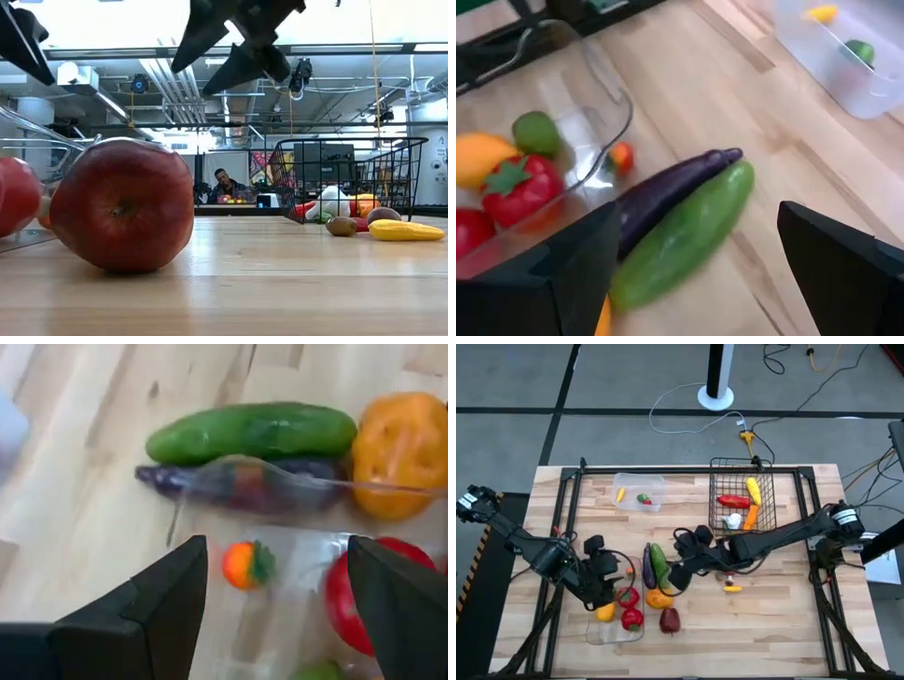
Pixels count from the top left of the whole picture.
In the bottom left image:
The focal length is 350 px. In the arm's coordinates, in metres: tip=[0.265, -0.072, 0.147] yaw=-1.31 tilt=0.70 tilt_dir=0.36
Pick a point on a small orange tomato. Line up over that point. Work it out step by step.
Small orange tomato: pixel (246, 564)
Going straight down, the gripper lands at: (279, 587)
Offset right in the image ≈ -0.022 m
Offset up in the image ≈ 0.012 m
Image right, in the arm's axes = (cos(yaw), sin(yaw)) = (cos(-1.31), sin(-1.31)) = (0.258, -0.966)
Image up, in the arm's axes = (-sin(yaw), cos(yaw)) = (0.966, 0.258)
Move = offset right × image right + offset up × image up = -0.022 × (0.258, -0.966) + 0.012 × (0.966, 0.258) = (0.006, 0.024) m
New position = tip + move = (0.265, -0.072) + (0.006, 0.024) = (0.271, -0.048) m
Length of the move = √(0.006² + 0.024²) = 0.025 m
Lined up before moving (within 0.02 m)? 0.025 ≥ 0.02, so no
